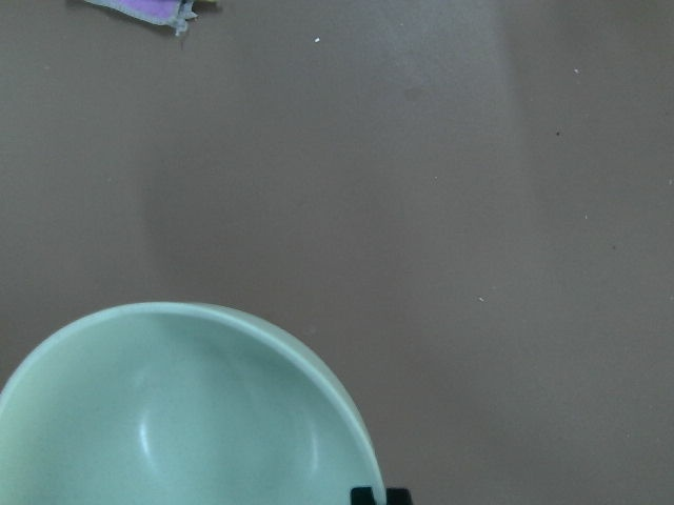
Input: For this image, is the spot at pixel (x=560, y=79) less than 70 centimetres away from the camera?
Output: Yep.
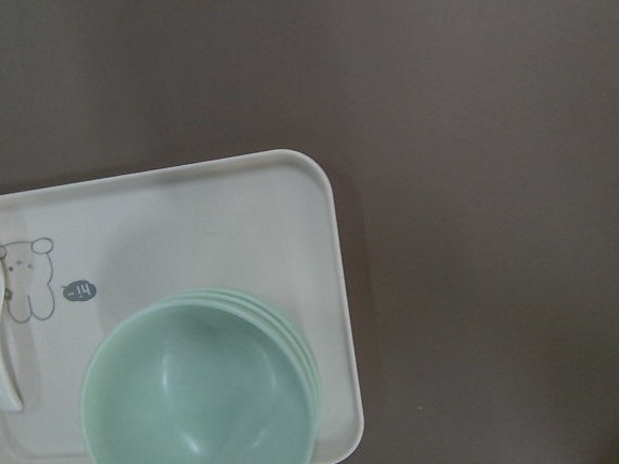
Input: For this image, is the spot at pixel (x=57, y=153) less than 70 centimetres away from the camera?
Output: Yep.
